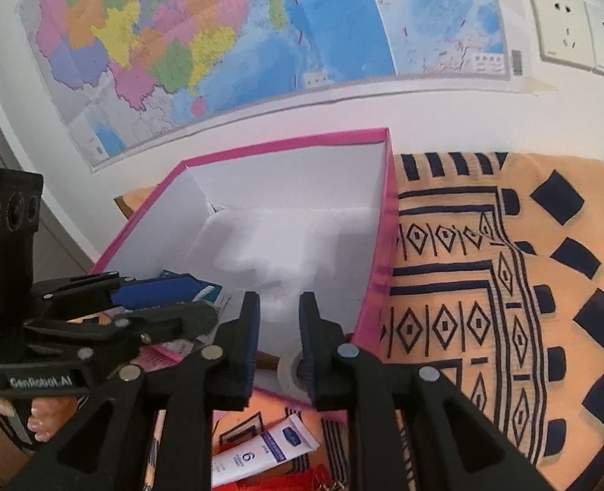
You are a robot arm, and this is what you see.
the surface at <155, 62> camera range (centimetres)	28.7
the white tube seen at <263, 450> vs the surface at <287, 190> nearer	white tube seen at <263, 450>
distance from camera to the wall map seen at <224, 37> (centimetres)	24.3
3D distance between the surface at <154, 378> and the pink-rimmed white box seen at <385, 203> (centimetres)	16.4
